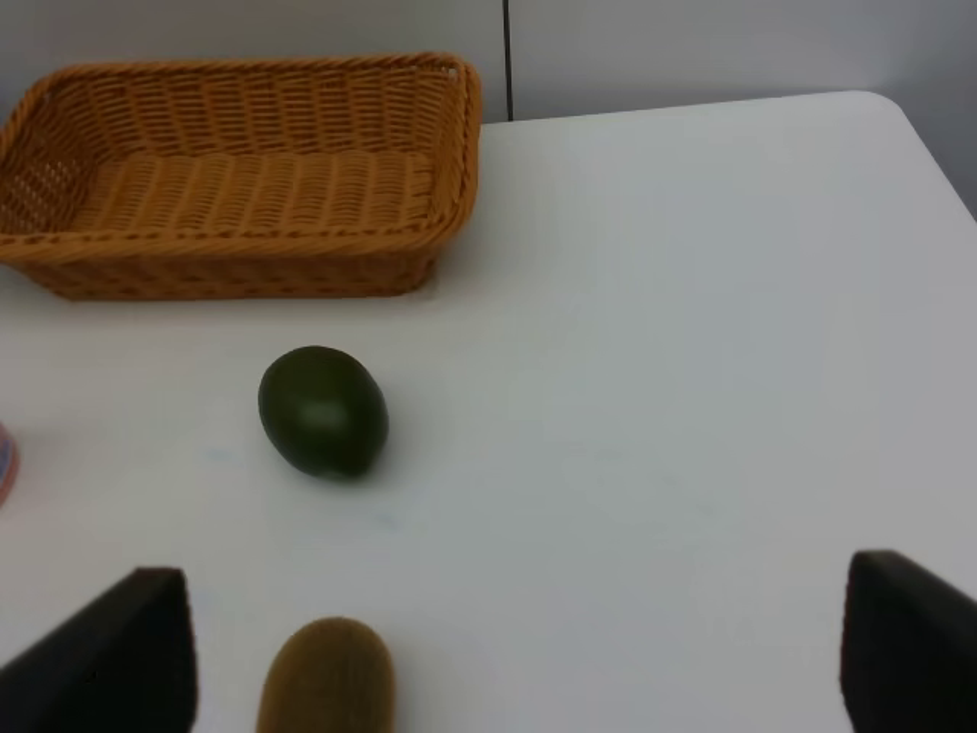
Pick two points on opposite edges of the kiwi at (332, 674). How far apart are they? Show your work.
Real size ≈ 4.9 cm
Edge pixels: (267, 674), (394, 674)
Size in the image = 394 − 267 = 127 px
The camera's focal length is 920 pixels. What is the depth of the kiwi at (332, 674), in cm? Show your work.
Distance = focal length × real size ÷ size in the image = 920 × 4.9 ÷ 127 = 35.5 cm
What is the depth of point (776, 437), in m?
0.471
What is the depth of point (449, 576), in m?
0.425
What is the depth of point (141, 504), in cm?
46.3
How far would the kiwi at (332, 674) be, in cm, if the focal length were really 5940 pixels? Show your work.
Distance = focal length × real size ÷ size in the image = 5940 × 4.9 ÷ 127 = 229.2 cm
